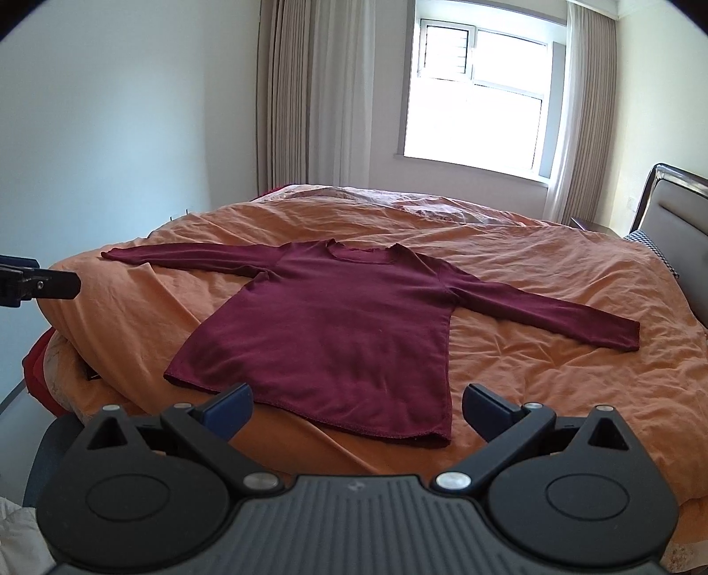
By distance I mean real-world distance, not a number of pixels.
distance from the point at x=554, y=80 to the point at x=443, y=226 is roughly 2.9 metres
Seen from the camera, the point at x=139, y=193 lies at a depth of 1.6 metres.
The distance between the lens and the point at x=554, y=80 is 2.2 metres.
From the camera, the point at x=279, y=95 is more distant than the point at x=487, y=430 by 2.4 metres.
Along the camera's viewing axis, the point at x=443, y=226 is 1.0 metres out.
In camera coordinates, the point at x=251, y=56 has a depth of 2.2 metres.
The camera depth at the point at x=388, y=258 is 0.8 metres.
